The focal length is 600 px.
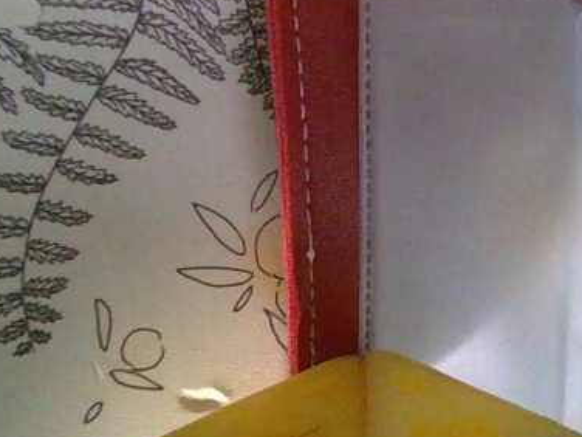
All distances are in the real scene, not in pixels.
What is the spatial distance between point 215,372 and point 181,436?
1.9 centimetres

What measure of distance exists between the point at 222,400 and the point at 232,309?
0.044 feet

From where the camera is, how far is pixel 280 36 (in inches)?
3.35

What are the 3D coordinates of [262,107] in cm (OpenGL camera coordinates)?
(-0.4, 1.6, -8.8)

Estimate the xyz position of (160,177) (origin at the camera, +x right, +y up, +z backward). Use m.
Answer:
(-0.018, 0.006, -0.084)

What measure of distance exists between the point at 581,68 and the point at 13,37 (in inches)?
3.41

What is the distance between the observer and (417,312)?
3.78 inches

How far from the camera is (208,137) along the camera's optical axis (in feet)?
0.280

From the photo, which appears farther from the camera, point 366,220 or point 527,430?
point 366,220

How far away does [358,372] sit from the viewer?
0.085 meters

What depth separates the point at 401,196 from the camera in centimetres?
9.3

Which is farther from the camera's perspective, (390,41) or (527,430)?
(390,41)

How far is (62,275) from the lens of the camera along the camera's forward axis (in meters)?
0.081

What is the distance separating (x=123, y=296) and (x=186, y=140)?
0.023 metres

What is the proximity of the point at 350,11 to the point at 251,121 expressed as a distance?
0.022m

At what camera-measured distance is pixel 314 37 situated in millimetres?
86

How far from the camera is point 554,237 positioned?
100 mm

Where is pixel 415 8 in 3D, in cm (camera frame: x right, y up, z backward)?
(1.9, 3.2, -8.7)

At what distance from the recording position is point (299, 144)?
0.088 metres

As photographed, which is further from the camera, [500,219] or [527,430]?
[500,219]

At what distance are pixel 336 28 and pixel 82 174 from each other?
4.0 centimetres
